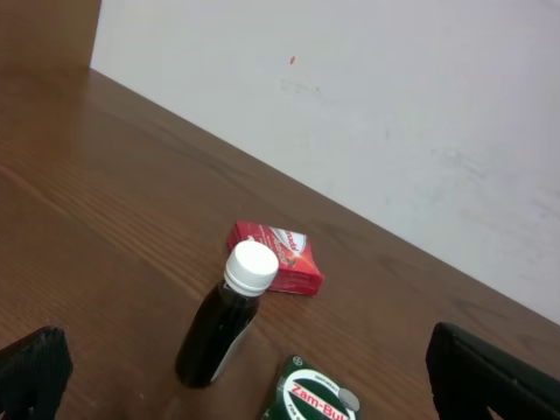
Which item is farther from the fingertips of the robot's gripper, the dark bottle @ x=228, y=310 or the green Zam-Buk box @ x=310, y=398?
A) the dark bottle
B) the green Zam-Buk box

B

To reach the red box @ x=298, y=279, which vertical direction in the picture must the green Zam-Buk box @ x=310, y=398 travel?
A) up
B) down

A

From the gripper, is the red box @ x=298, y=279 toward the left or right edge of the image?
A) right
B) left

A

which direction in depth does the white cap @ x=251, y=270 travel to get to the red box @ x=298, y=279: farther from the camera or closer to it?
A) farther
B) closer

A

